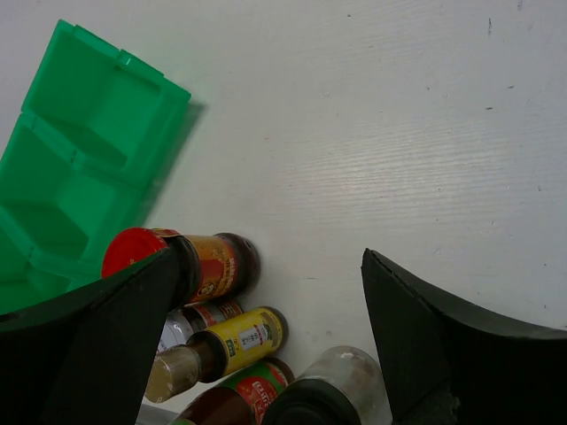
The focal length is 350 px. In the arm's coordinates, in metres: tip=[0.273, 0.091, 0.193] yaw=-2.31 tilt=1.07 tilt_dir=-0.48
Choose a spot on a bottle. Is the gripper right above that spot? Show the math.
Bottle: pixel (229, 345)
Where the gripper would land: (362, 258)
Gap right in the picture: about -0.078 m
Gap up in the picture: about -0.064 m
Picture right, in the arm's axes = (cos(yaw), sin(yaw)) = (cos(-2.31), sin(-2.31)) = (-0.674, -0.739)
Picture up, in the arm's axes = (-sin(yaw), cos(yaw)) = (0.739, -0.674)
Move = gap right * picture right + gap up * picture up = -0.078 * (-0.674, -0.739) + (-0.064) * (0.739, -0.674) = (0.005, 0.101) m
New position = tip + move = (0.273, 0.091) + (0.005, 0.101) = (0.278, 0.192) m
Distance to move = sqrt(0.005^2 + 0.101^2) = 0.101 m
Lined up (within 0.02 m)? 0.101 >= 0.02, so no
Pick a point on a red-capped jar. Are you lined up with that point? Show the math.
Red-capped jar: pixel (219, 265)
Where the gripper would land: (362, 258)
Gap right in the picture: about -0.106 m
Gap up in the picture: about -0.006 m
Picture right, in the arm's axes = (cos(yaw), sin(yaw)) = (cos(-2.31), sin(-2.31)) = (-0.674, -0.739)
Picture up, in the arm's axes = (-sin(yaw), cos(yaw)) = (0.739, -0.674)
Move = gap right * picture right + gap up * picture up = -0.106 * (-0.674, -0.739) + (-0.006) * (0.739, -0.674) = (0.067, 0.082) m
New position = tip + move = (0.273, 0.091) + (0.067, 0.082) = (0.340, 0.173) m
Distance to move = sqrt(0.067^2 + 0.082^2) = 0.106 m
Lined up (within 0.02 m)? 0.106 >= 0.02, so no
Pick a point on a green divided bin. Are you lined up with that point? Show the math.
Green divided bin: pixel (97, 127)
Where the gripper would land: (362, 258)
Gap right in the picture: about -0.355 m
Gap up in the picture: about 0.176 m
Picture right, in the arm's axes = (cos(yaw), sin(yaw)) = (cos(-2.31), sin(-2.31)) = (-0.674, -0.739)
Picture up, in the arm's axes = (-sin(yaw), cos(yaw)) = (0.739, -0.674)
Move = gap right * picture right + gap up * picture up = -0.355 * (-0.674, -0.739) + 0.176 * (0.739, -0.674) = (0.369, 0.144) m
New position = tip + move = (0.273, 0.091) + (0.369, 0.144) = (0.642, 0.235) m
Distance to move = sqrt(0.369^2 + 0.144^2) = 0.396 m
Lined up (within 0.02 m)? 0.396 >= 0.02, so no
